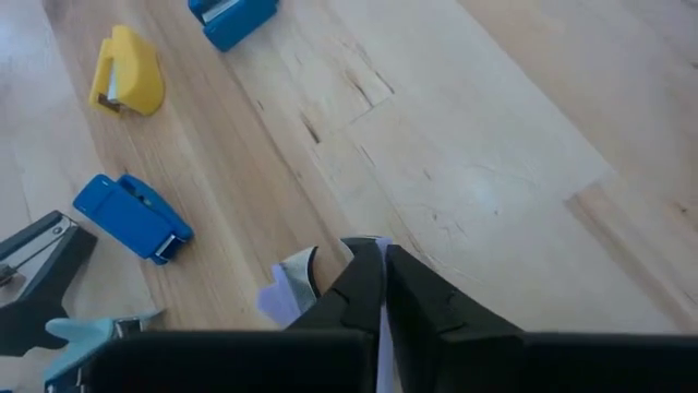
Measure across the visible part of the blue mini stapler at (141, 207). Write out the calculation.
Physical span: about 2.4 cm
Edge pixels: (118, 238), (154, 190)
Span in the image = sqrt((154 - 118)^2 + (238 - 190)^2) = 60 px
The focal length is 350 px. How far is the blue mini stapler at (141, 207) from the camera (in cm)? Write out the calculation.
Depth = focal length * physical span / span in the image = 350 * 2.4 / 60 = 14.0 cm
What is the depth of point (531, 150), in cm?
12.7
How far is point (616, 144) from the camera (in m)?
0.121
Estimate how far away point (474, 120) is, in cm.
13.4
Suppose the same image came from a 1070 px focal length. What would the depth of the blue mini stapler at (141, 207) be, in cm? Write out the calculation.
Depth = focal length * physical span / span in the image = 1070 * 2.4 / 60 = 42.8 cm
